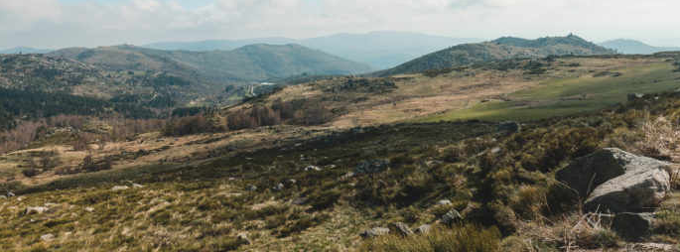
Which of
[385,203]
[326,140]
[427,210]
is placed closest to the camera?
[427,210]

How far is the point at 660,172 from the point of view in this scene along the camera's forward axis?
19.9ft

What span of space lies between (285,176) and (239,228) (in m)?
12.4

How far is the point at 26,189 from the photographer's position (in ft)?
139

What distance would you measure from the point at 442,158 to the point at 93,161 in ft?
321

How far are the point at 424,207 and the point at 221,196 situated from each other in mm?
14205

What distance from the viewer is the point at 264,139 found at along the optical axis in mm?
79366

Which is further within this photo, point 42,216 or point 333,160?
point 333,160

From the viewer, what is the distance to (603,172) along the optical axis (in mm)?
7664

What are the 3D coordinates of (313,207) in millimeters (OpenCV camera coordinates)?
(-1424, 4349, 14701)

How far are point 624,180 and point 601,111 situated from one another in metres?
28.7

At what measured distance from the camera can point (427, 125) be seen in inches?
1918

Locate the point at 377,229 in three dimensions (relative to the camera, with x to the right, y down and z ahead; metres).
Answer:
(1.32, 3.65, 9.76)

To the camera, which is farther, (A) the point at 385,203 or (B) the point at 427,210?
(A) the point at 385,203

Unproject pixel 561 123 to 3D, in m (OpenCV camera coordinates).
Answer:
(18.19, -0.19, 22.93)

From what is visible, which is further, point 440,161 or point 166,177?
point 166,177

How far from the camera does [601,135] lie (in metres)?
12.2

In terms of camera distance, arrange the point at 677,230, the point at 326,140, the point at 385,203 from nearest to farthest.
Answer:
the point at 677,230 → the point at 385,203 → the point at 326,140

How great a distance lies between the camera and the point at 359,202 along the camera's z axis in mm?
14068

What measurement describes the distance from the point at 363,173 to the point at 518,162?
9.52 metres

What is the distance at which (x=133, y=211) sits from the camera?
17126 mm

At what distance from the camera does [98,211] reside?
17347 mm

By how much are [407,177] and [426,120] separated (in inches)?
2059
